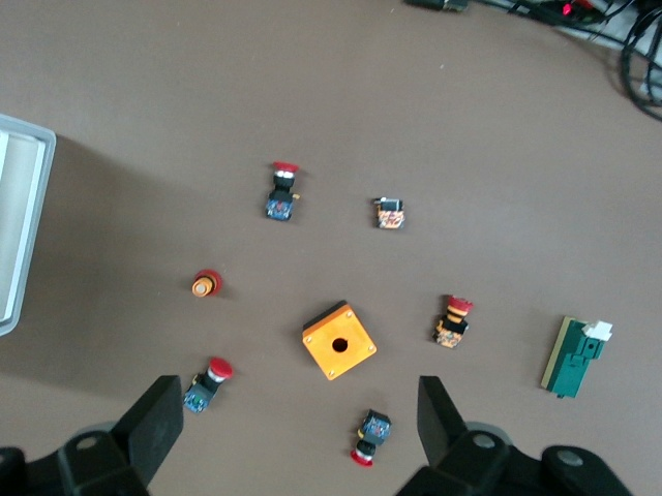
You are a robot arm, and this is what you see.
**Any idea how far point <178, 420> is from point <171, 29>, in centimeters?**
Looks like 57.3 centimeters.

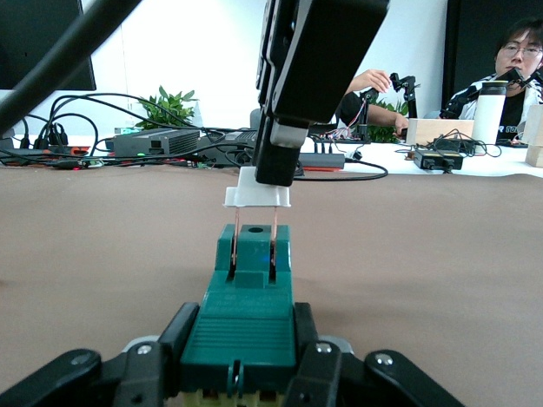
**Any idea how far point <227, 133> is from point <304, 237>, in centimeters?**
Looks like 53.6 centimeters.

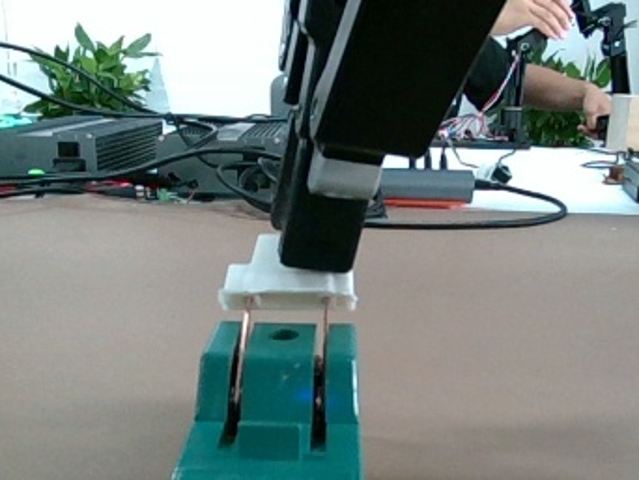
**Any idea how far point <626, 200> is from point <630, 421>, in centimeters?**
Looks like 55.9 centimeters.

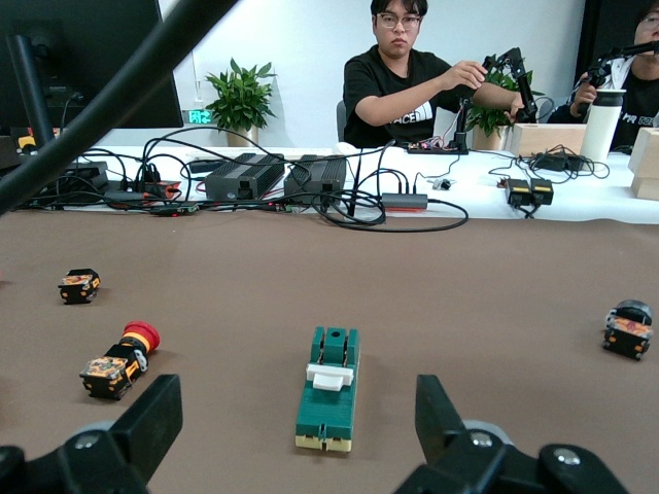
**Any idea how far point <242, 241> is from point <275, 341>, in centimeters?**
Looks like 28.4 centimeters.

